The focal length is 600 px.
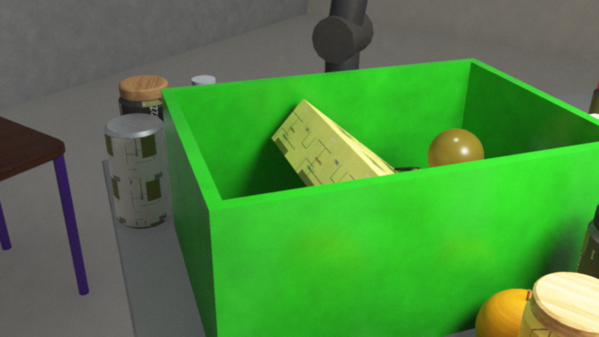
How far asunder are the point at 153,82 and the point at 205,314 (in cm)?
32.0

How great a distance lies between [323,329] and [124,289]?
4.401 ft

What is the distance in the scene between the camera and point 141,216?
692 mm

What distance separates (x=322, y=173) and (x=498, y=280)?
0.184 m

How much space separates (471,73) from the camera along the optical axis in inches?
28.65

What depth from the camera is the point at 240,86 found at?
0.643 meters

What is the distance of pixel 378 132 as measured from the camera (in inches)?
28.60

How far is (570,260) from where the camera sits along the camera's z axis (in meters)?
0.557

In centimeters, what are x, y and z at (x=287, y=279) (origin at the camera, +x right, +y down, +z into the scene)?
(-0.9, 8.4, 45.7)

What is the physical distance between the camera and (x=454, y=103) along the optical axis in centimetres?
74.5

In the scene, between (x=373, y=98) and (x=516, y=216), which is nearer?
(x=516, y=216)

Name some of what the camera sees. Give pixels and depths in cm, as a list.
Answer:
- ball [454,148]: 59.3 cm
- can [139,170]: 66.6 cm

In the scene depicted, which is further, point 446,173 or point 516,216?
point 516,216

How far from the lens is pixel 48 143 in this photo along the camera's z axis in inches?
58.90

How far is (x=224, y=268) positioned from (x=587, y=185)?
0.322 m

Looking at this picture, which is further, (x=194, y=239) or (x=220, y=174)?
(x=220, y=174)

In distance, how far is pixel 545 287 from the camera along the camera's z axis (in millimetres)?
411

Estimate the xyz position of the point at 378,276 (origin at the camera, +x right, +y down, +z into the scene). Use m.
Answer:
(0.064, 0.087, 0.487)
